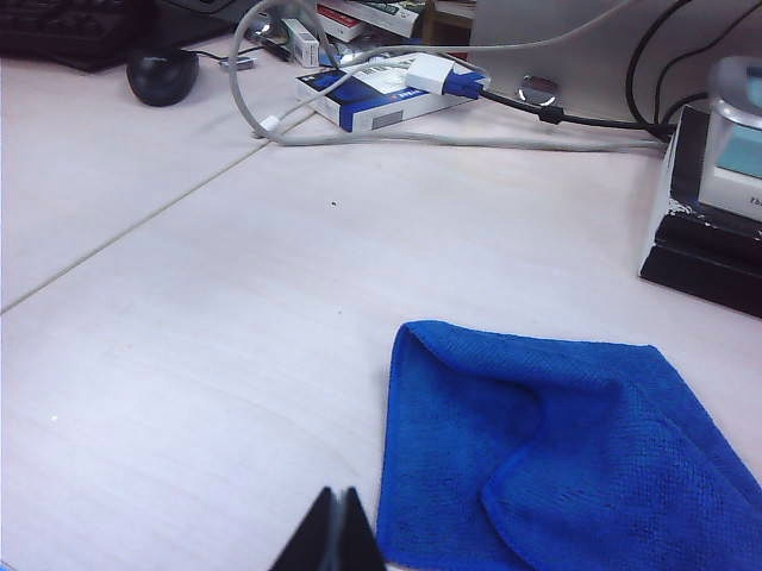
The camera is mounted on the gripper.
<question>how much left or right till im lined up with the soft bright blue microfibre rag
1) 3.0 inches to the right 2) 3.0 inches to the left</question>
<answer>1) 3.0 inches to the right</answer>
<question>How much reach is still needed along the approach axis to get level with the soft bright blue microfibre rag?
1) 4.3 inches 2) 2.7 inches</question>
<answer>1) 4.3 inches</answer>
